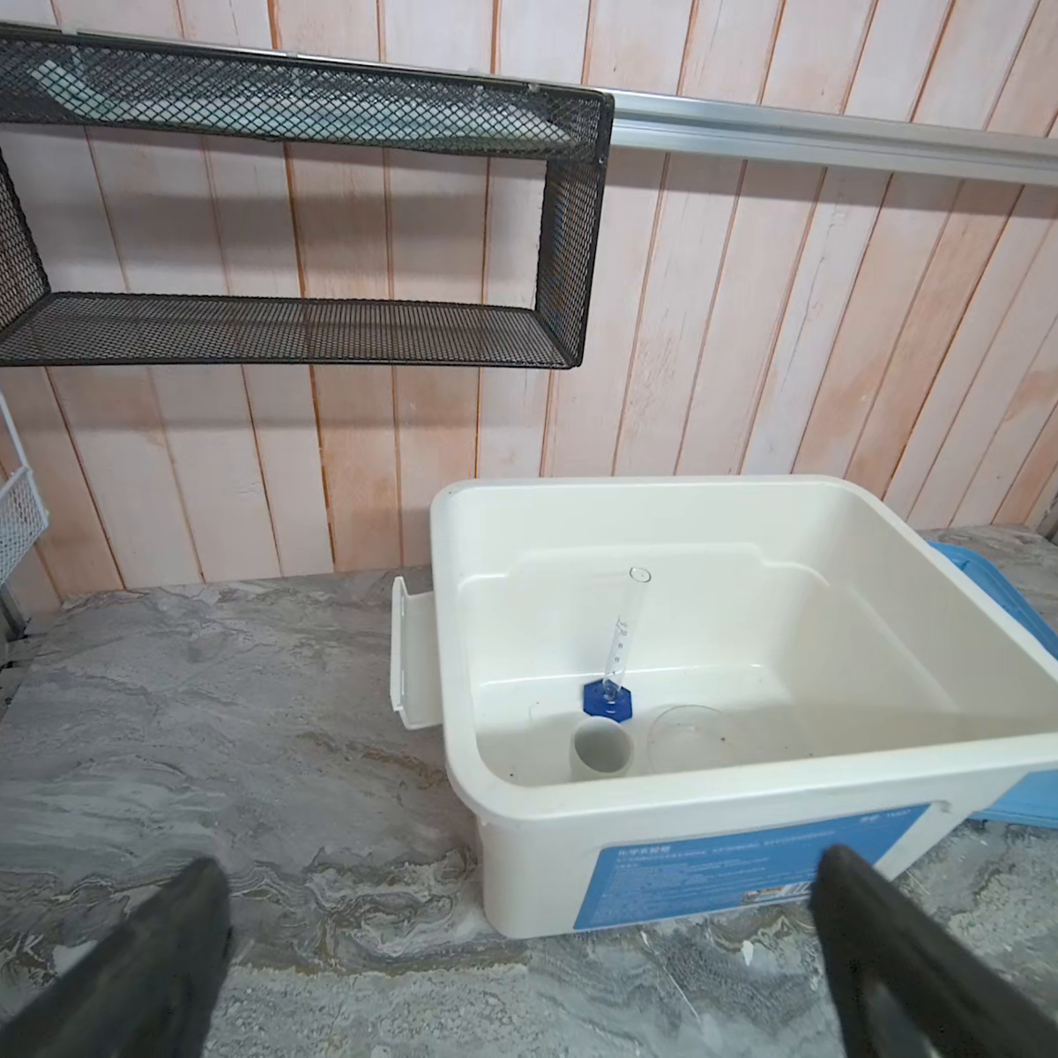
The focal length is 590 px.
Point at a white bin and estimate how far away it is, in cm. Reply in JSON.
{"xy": [891, 703], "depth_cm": 40.3}
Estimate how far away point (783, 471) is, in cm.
65.3
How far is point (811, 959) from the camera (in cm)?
35.7
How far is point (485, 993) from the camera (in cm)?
33.1
